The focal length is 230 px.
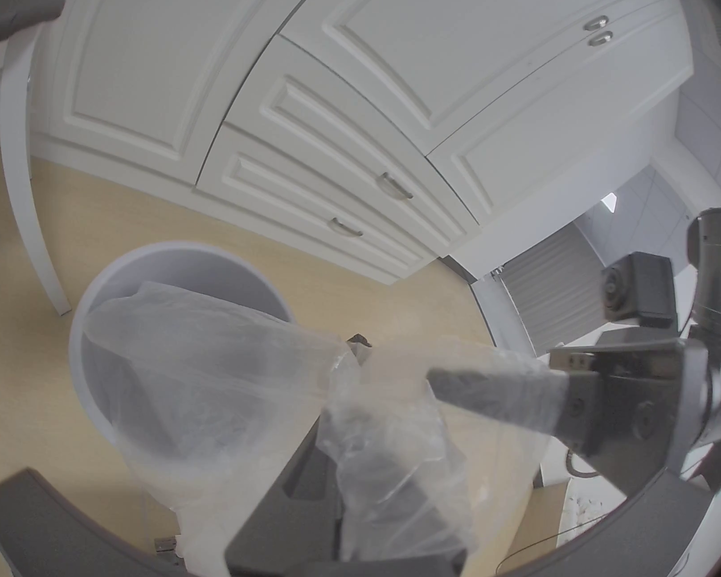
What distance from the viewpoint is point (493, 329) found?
7.241 feet

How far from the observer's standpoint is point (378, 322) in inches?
32.63

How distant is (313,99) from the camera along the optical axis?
0.341 m

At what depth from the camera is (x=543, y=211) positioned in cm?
160.9

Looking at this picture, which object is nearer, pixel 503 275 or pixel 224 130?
pixel 224 130

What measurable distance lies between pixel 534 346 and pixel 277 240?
640.5 centimetres

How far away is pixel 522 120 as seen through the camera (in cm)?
42.5

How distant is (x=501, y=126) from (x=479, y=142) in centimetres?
7.0

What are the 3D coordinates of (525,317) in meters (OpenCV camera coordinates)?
(4.259, 0.730, 5.232)

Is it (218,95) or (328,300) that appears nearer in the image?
(218,95)

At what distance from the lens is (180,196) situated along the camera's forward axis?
441 mm

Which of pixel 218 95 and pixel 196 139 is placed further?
pixel 196 139

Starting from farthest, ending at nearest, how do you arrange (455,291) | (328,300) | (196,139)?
(455,291) > (328,300) > (196,139)

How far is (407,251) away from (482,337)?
1.393m

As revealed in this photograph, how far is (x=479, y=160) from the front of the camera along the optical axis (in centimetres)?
52.7

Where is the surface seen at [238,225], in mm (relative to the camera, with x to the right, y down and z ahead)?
(-331, -173, 570)

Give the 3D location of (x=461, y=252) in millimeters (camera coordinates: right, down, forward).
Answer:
(856, -307, 1873)

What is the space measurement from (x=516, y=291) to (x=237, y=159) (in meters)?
6.575

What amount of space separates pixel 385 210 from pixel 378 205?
0.096 ft

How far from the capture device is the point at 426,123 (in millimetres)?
427

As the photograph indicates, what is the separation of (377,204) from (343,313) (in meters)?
0.341

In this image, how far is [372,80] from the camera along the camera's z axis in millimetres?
334

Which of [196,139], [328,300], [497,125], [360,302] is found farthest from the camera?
[360,302]
